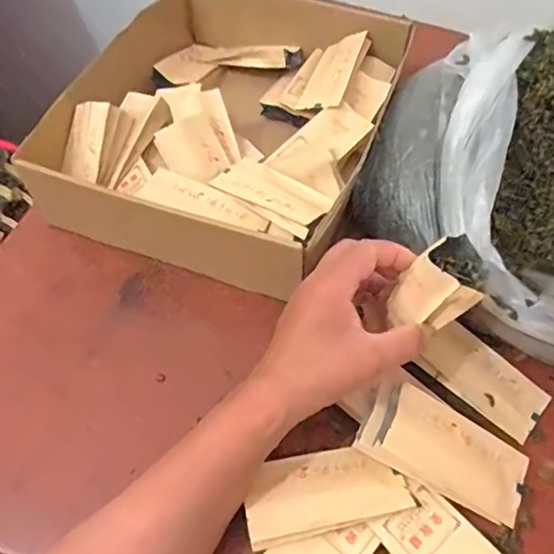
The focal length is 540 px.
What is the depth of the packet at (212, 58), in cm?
60.5
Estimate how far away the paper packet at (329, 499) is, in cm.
36.5
